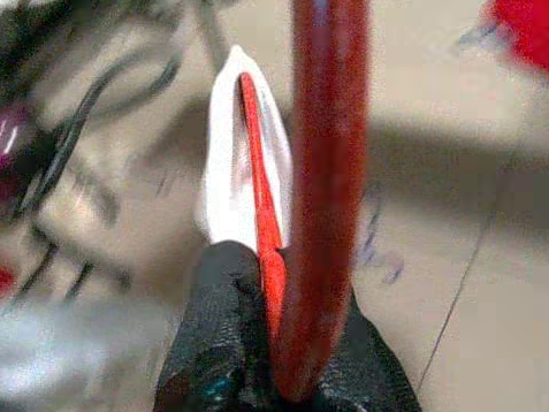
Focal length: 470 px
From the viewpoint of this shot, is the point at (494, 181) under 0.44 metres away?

no

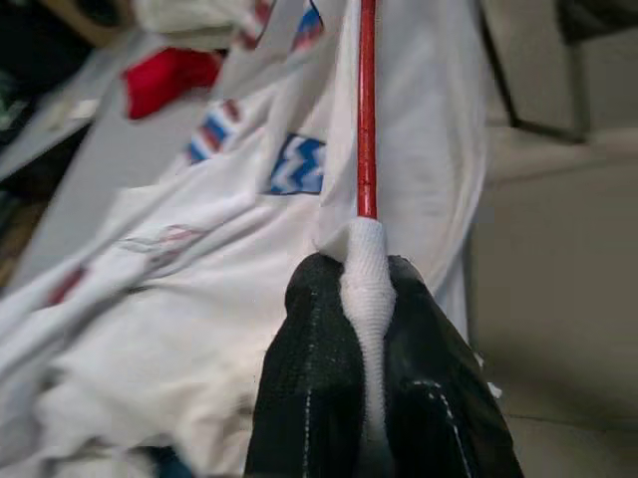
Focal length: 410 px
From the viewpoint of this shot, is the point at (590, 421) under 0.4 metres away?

no

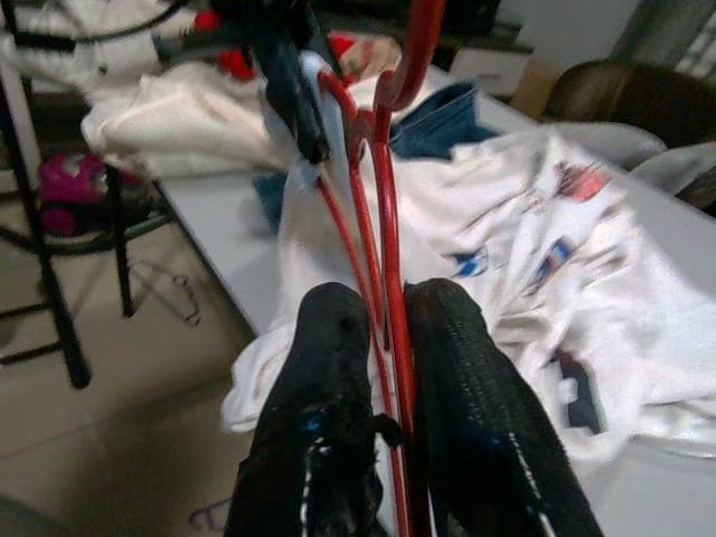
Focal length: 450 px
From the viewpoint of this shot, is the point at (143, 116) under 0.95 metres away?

yes

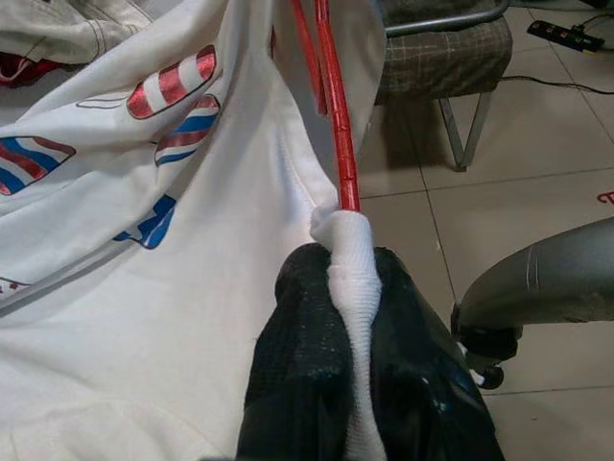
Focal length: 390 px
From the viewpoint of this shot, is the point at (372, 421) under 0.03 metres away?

no

